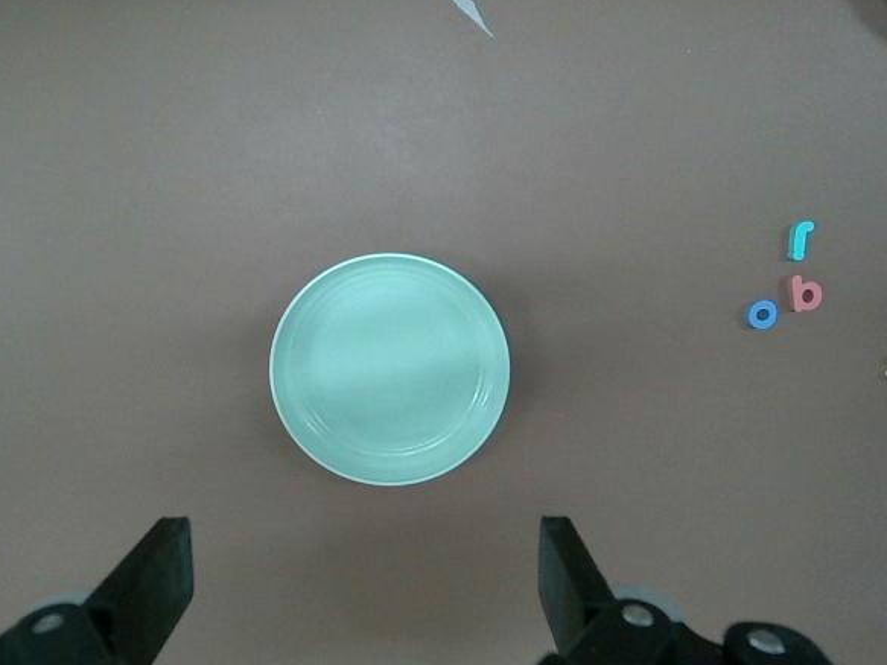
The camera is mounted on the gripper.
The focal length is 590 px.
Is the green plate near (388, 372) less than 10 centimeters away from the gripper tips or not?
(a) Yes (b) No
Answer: b
